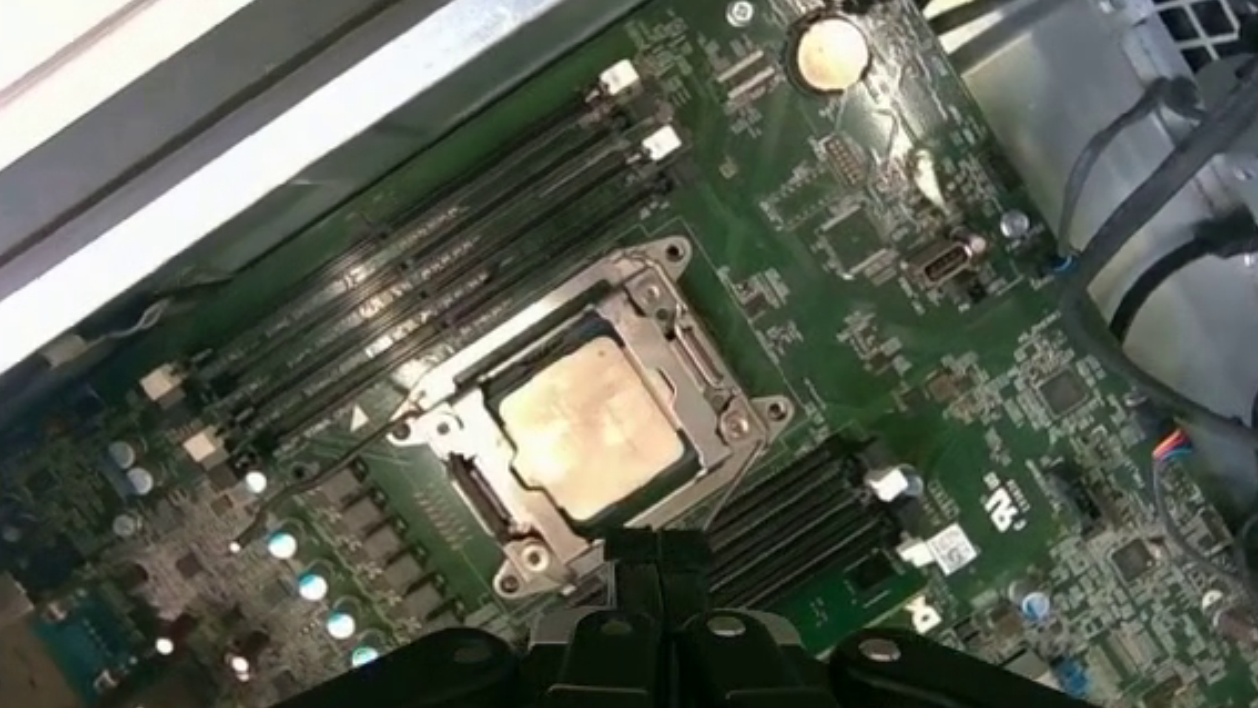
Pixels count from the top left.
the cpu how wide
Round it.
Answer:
approximately 4 cm
